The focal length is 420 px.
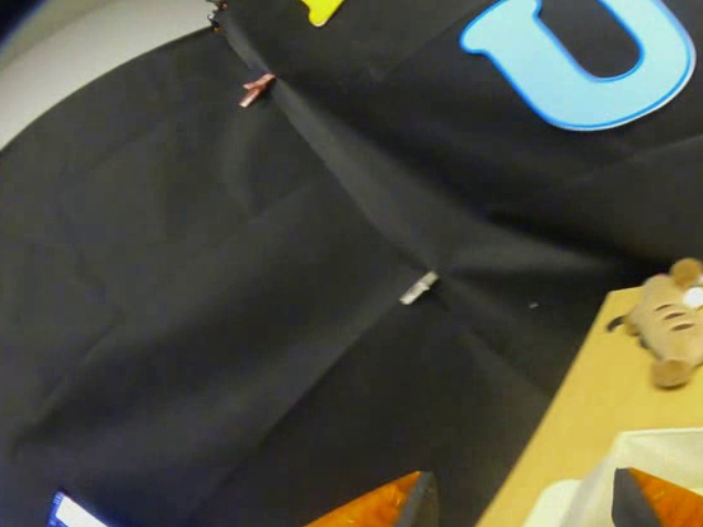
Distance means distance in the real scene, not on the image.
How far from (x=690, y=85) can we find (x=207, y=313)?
990mm

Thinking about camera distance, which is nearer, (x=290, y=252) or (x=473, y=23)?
(x=473, y=23)

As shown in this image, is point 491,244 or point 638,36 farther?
point 491,244

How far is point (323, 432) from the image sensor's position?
0.832 m

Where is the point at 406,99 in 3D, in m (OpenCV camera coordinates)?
(0.082, -0.385, 0.801)

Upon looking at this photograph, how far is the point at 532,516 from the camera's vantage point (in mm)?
434

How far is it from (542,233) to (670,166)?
13.21 inches

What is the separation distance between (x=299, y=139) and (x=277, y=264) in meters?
0.393

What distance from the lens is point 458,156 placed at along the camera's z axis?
32.11 inches

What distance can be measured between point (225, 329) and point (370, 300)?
34.3 cm

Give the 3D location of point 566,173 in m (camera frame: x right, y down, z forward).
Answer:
(0.368, -0.198, 0.662)

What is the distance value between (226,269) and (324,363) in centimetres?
32.2

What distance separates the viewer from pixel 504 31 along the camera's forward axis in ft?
1.826

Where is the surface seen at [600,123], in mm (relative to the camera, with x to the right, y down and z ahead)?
(369, -275, 549)

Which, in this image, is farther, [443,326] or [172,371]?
[443,326]

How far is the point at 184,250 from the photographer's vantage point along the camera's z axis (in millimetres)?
910

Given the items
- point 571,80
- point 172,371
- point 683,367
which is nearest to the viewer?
point 683,367

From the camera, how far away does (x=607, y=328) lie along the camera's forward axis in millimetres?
663

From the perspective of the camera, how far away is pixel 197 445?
76.6cm

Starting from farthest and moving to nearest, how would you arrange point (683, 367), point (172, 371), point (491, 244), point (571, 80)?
point (491, 244), point (172, 371), point (571, 80), point (683, 367)

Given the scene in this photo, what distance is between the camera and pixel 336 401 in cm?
86.3

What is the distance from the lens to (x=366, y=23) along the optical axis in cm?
72.8

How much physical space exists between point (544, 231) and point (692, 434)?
2.103 ft
